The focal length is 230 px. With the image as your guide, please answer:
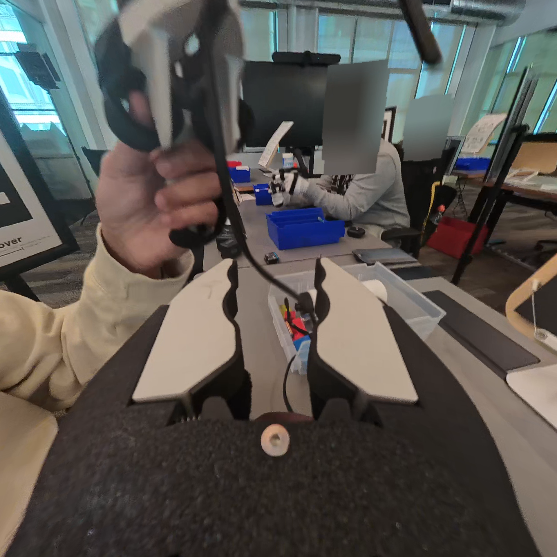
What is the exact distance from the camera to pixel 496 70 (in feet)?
15.474

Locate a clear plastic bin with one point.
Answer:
(401, 289)

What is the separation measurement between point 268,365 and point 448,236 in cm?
258.8

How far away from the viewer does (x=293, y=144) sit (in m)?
3.513

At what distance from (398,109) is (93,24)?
217.55 inches

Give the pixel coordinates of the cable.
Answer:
[229,193]

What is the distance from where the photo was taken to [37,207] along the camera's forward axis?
0.475 meters

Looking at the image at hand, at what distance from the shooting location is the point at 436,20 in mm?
4278

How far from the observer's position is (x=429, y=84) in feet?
15.978

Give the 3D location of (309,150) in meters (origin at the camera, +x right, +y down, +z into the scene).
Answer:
(0.478, -1.971, 3.613)

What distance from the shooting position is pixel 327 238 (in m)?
0.973

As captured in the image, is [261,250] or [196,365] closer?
[196,365]

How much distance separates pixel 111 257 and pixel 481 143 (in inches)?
148.35

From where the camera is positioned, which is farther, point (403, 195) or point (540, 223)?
point (540, 223)

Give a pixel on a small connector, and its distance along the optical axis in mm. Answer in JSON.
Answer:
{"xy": [304, 301], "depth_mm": 531}

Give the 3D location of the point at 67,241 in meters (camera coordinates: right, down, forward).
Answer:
(-0.484, -0.085, 0.535)

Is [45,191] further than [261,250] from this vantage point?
No

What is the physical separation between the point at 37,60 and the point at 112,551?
4.088 metres

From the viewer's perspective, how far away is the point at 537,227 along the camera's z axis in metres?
3.005

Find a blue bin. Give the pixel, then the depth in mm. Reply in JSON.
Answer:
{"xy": [301, 229], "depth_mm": 914}

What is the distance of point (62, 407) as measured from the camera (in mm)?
350
